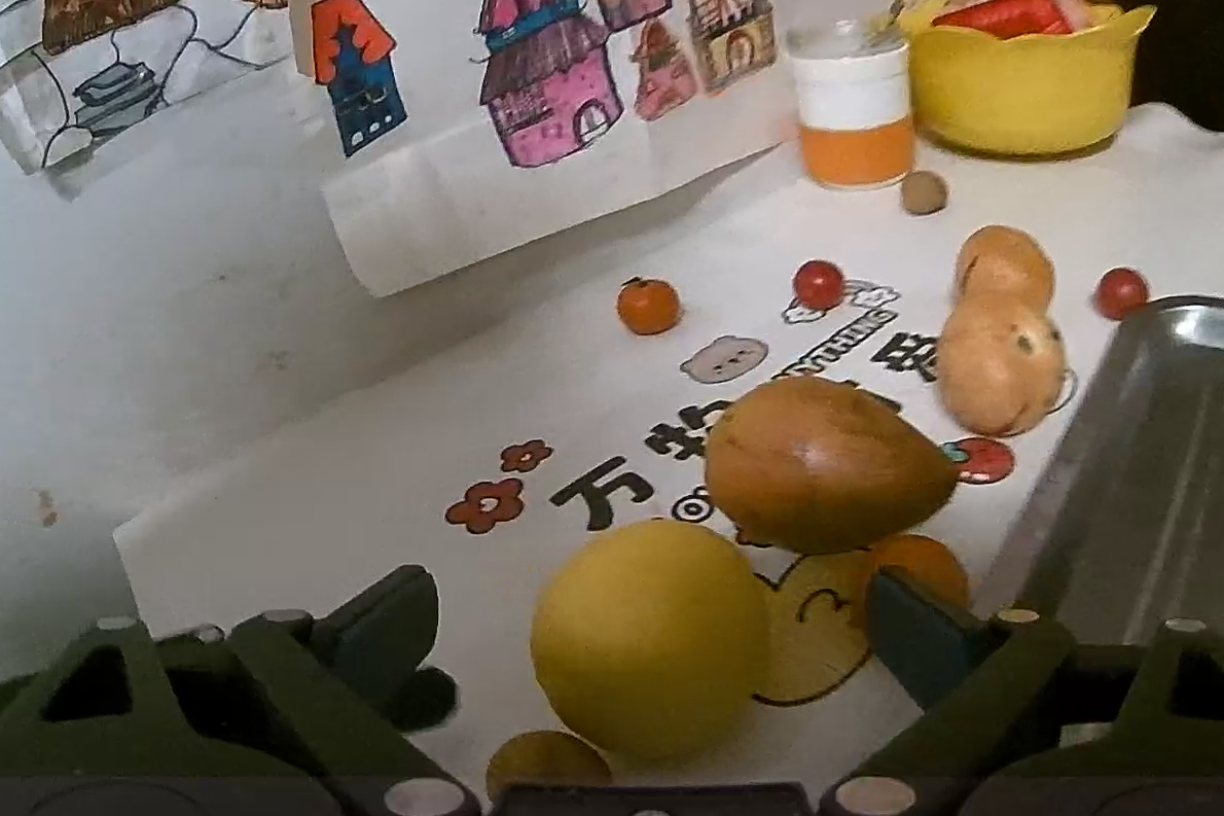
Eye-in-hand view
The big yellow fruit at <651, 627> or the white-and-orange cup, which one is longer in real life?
the white-and-orange cup
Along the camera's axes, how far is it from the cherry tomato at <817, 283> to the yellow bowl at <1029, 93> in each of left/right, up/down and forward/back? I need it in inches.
6.6 in right, then 5.7 in up, then 3.0 in forward
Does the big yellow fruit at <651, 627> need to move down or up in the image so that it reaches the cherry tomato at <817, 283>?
up
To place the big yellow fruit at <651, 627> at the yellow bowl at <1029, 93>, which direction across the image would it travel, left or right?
right
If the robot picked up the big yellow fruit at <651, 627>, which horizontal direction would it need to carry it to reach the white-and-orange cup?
right
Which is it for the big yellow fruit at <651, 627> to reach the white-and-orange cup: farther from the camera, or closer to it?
farther
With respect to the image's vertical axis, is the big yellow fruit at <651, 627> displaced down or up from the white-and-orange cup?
down
